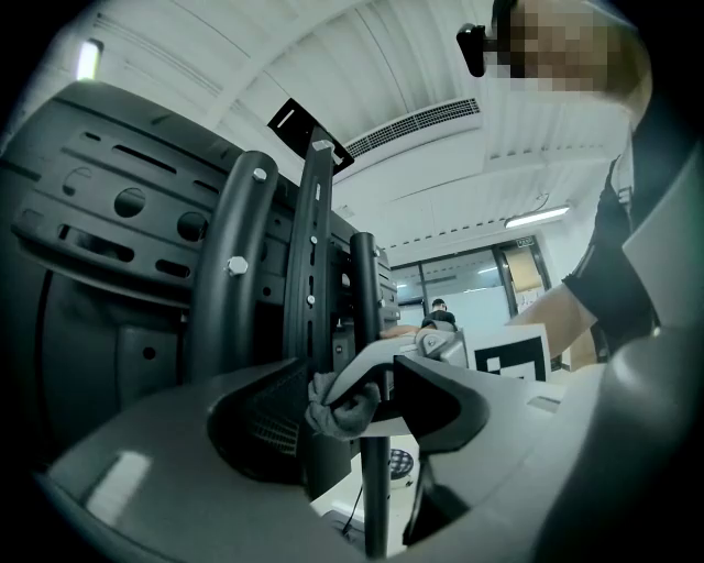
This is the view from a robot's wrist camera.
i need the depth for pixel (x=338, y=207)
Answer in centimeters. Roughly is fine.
178 cm

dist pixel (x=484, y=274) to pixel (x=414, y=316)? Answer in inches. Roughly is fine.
68 in

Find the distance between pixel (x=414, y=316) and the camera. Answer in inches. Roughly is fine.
132 in

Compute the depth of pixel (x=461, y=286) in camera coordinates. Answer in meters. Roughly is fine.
3.09 m

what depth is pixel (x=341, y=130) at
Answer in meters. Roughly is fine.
1.17 m

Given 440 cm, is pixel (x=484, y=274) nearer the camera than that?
yes

